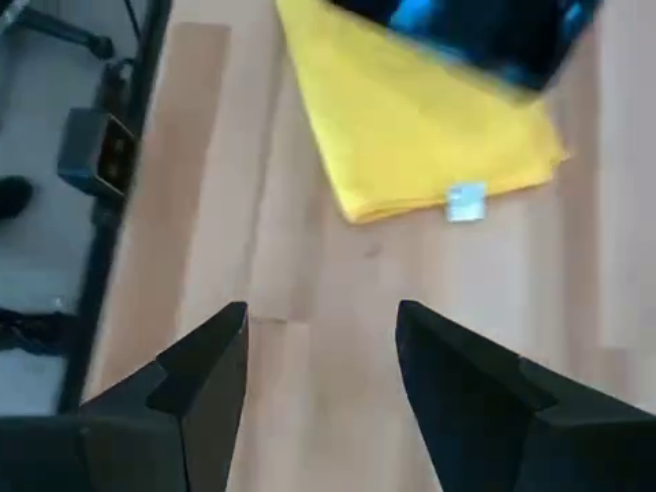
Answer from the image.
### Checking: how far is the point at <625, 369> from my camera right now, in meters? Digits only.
0.29

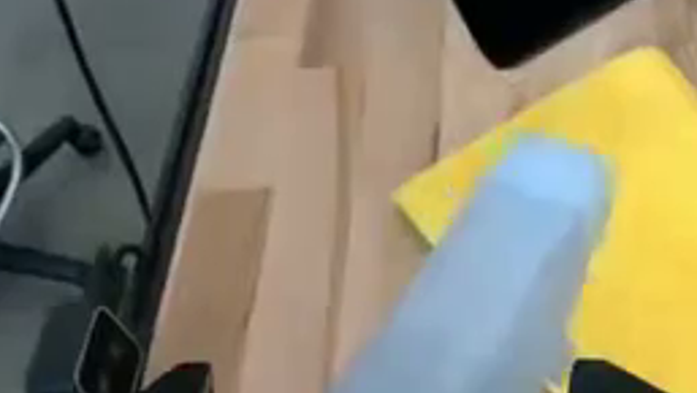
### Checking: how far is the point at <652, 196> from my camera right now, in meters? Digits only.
0.41

